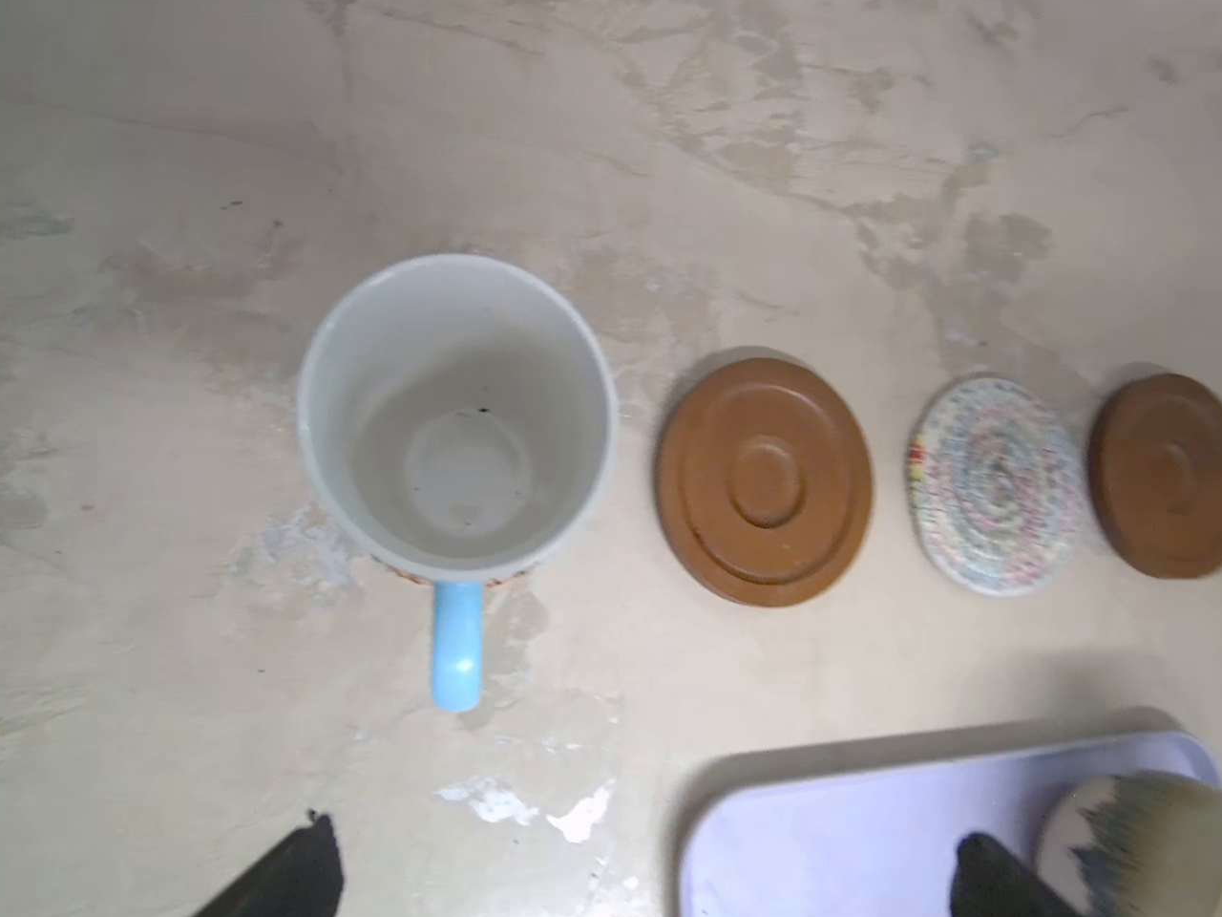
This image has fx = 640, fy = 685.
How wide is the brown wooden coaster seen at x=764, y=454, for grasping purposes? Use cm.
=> 10.6
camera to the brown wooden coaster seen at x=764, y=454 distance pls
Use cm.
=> 29.9
